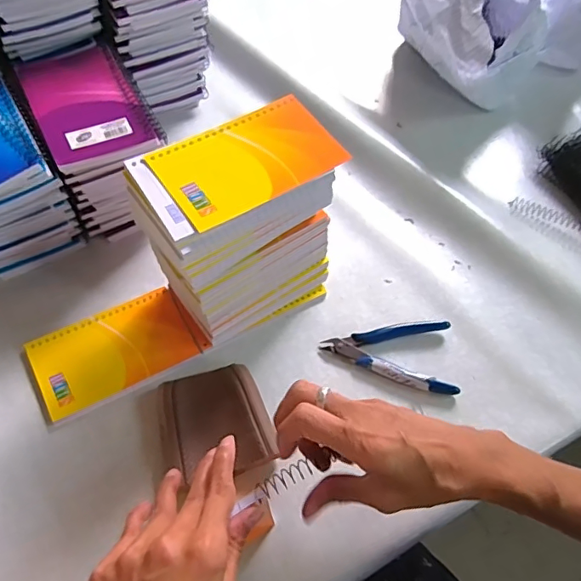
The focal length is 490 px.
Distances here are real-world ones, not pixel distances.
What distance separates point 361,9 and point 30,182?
535 millimetres

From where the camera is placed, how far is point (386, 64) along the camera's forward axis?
695 millimetres

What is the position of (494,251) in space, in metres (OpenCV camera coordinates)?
(0.211, -0.037, 0.507)

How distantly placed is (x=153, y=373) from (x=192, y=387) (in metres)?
0.046

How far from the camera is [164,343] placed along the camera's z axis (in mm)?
441

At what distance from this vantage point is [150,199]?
1.140 feet

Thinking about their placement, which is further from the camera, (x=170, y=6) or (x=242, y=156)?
(x=170, y=6)

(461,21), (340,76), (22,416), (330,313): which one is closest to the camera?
(22,416)

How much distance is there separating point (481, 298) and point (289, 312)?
0.630 ft

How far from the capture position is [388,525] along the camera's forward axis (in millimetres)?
364

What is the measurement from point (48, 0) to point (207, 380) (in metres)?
0.352

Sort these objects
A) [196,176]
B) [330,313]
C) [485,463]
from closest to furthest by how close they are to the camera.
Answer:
[485,463] → [196,176] → [330,313]

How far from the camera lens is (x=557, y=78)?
67.3 centimetres

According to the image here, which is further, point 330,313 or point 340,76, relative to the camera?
point 340,76

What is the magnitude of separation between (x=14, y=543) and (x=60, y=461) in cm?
6.4

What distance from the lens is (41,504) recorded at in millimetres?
370

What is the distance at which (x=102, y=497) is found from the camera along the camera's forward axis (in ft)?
1.230

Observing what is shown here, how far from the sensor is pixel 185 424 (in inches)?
15.24

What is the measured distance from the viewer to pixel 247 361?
0.439m

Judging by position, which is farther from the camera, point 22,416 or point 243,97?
point 243,97

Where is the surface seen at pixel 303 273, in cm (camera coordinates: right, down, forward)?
(1.3, -1.2, 45.8)

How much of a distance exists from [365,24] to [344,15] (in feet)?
0.111

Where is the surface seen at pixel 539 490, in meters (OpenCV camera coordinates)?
(0.152, 0.123, 0.284)
